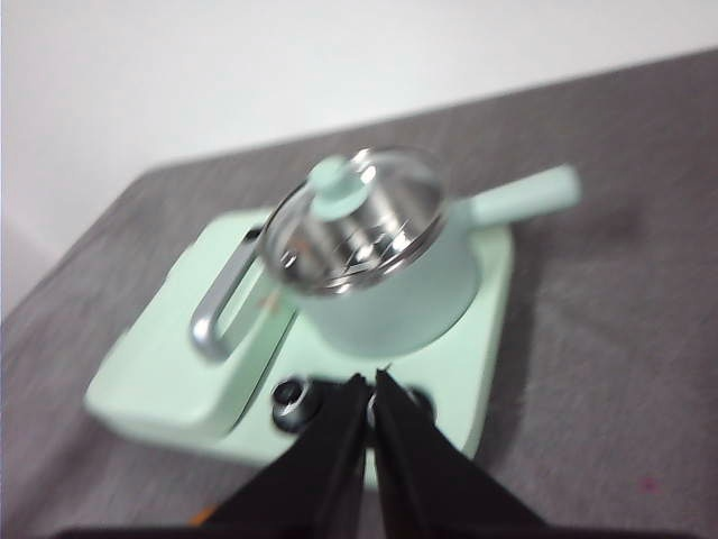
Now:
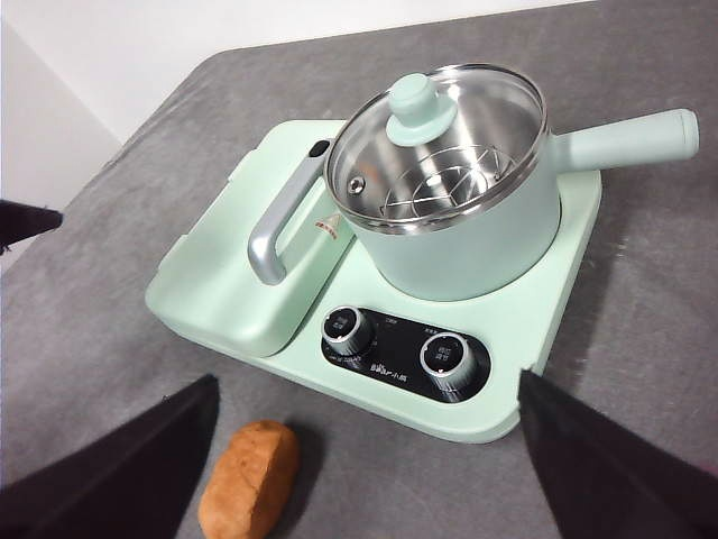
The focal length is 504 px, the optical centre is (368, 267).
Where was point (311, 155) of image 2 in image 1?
[246, 242]
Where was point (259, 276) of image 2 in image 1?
[202, 359]
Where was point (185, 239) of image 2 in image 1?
[126, 337]
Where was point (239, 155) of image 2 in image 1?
[177, 253]
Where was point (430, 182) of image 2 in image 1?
[361, 253]
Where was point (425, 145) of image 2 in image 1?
[350, 219]
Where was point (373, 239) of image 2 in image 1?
[312, 307]
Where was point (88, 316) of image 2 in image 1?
[21, 435]
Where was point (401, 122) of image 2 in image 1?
[323, 200]
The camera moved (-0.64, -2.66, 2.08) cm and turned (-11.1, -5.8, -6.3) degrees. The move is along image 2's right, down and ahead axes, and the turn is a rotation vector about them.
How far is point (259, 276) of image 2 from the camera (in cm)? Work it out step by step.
Same point in image 1: (202, 359)
Lens distortion: small
With the camera's turn undone = (202, 359) rotated by (11.1, 5.8, 6.3) degrees = (255, 244)
Disparity in y = 244 - 276 = -32 px
Pixels from centre = 244 - 267 = -23 px
Depth = (focal length * move down - pixels from centre * move ahead) / disparity = (504 * (-2.66) - (-23) * 2.08) / (-32) = (-1340.64 - (-47.84)) / (-32) = -1292.8 / (-32) = 40.4 cm
